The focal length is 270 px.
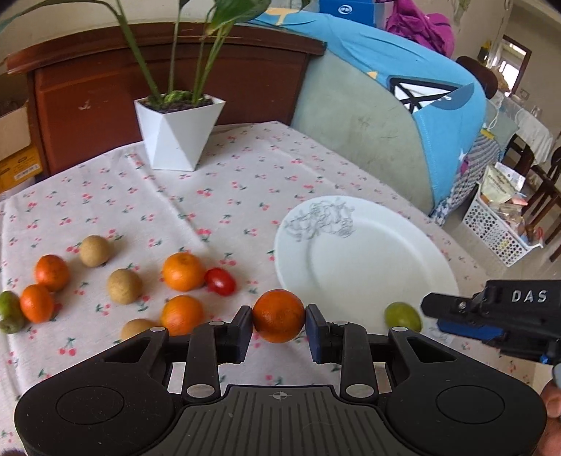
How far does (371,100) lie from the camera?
0.40m

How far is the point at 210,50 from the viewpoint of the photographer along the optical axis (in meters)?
0.31

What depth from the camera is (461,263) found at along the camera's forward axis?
307 millimetres

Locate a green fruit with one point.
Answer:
(8, 311)

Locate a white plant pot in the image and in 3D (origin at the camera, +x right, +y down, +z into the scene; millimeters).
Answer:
(178, 131), at (-111, -107, 273)

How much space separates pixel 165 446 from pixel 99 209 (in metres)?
0.27

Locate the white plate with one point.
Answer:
[368,264]

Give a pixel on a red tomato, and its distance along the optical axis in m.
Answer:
[219,281], 0.199 m

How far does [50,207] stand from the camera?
8.75 inches

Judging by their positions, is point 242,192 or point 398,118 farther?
point 398,118

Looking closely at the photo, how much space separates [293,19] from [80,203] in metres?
0.51

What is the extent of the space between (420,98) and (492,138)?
133.8cm

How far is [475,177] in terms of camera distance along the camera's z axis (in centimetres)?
82.3

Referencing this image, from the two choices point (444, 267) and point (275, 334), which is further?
point (444, 267)

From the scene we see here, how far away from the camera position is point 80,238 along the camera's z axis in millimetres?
208

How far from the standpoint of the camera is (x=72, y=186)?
25.6 cm

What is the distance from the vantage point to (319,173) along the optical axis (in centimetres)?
37.5

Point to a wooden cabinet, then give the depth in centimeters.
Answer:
(98,97), 25.2 centimeters

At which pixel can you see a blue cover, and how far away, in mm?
[439, 131], 337 mm

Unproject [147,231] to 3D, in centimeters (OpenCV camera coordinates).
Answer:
(-12.4, 0.1, 23.5)

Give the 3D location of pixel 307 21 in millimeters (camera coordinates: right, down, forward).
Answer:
(51, -412, 425)

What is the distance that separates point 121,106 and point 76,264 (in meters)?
0.21

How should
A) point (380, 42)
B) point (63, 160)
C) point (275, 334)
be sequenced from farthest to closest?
point (380, 42)
point (63, 160)
point (275, 334)
